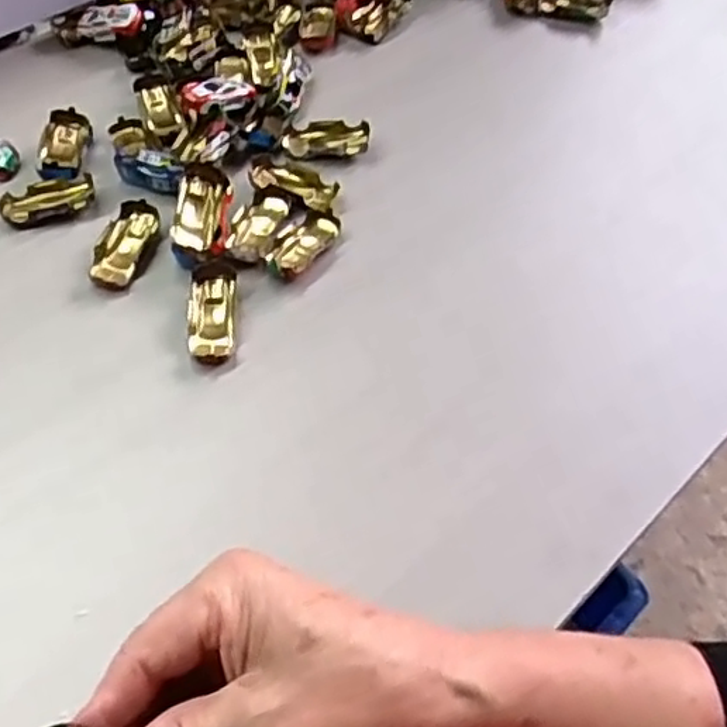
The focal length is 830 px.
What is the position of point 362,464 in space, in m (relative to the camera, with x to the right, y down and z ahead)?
(-0.001, 0.053, 0.450)

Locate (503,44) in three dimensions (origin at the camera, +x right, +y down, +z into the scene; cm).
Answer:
(11.8, -26.9, 68.9)

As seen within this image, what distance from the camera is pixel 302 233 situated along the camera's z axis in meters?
0.542

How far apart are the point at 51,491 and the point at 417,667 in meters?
0.247

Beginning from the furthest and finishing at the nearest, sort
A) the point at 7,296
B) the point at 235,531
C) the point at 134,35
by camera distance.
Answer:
the point at 134,35 → the point at 7,296 → the point at 235,531

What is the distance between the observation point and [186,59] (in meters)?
0.617

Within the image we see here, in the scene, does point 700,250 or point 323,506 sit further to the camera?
point 700,250

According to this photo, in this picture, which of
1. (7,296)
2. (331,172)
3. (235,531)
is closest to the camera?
(235,531)

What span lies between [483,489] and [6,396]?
268 mm

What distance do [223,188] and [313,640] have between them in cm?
34.0

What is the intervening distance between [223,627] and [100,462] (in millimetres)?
199

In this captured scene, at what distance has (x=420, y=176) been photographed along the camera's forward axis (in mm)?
604

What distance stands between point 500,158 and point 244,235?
0.717 ft

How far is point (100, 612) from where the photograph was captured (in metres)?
0.402

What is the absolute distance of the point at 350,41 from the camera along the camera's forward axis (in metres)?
0.669

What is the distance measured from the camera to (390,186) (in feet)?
1.935

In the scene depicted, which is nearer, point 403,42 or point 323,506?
point 323,506

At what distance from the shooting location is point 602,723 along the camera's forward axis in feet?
0.898

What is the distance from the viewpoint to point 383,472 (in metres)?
0.448

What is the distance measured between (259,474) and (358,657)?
0.632 ft

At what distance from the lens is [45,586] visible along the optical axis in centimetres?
40.8

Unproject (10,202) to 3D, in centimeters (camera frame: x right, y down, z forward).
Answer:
(-23.7, -10.8, 54.1)

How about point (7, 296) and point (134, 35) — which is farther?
point (134, 35)
